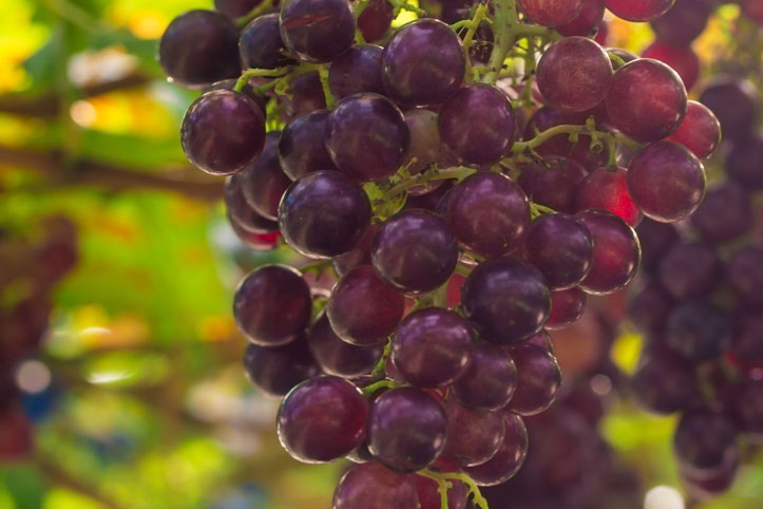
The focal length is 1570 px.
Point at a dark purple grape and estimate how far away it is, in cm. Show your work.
Pixel: (322, 419)
Endpoints: (283, 446), (361, 394)
Apparent span = √((361 − 283)² + (446 − 394)²) = 94 px
Actual span ≈ 2.0 cm
Distance = focal length × actual span / apparent span = 1570 × 2.0 / 94 = 33.4 cm
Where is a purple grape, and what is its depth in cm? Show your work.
Pixel: (324, 214)
Endpoints: (281, 231), (368, 198)
Apparent span = √((368 − 281)² + (231 − 198)²) = 93 px
Actual span ≈ 2.0 cm
Distance = focal length × actual span / apparent span = 1570 × 2.0 / 93 = 33.8 cm
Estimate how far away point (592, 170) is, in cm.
37.5
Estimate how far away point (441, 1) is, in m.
0.393
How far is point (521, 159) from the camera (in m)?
0.361
